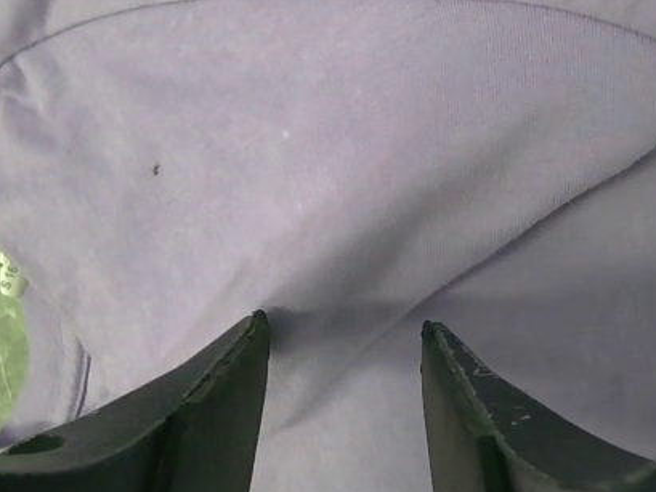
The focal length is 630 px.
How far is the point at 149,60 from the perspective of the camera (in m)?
0.189

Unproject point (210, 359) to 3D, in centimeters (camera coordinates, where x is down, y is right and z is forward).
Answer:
(2.0, -2.1, 11.4)

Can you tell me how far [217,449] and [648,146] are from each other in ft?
0.355

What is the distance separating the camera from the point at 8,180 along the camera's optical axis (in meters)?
0.213

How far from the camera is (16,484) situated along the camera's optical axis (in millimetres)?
47

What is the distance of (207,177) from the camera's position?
0.619 feet

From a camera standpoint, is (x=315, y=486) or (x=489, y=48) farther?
(x=315, y=486)

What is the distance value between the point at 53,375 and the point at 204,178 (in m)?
0.102

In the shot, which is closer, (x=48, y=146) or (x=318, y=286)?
(x=318, y=286)

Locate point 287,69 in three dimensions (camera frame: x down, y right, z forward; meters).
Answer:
(-0.047, -0.011, 0.171)

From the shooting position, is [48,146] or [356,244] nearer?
[356,244]

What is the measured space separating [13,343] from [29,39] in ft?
0.368

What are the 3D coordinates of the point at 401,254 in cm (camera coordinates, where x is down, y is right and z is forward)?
(0.2, 1.9, 16.0)

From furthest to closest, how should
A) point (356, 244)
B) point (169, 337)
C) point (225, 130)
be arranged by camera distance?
1. point (169, 337)
2. point (225, 130)
3. point (356, 244)

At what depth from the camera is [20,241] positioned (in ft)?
0.689

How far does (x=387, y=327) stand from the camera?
168 mm

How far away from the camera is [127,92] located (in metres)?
0.195

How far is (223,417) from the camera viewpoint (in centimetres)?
10.7

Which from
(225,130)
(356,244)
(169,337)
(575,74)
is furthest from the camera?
(169,337)

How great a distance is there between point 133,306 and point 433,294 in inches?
3.94

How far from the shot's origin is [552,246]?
0.483 feet

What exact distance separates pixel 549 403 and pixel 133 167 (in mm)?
140

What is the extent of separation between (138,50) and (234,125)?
0.039 meters
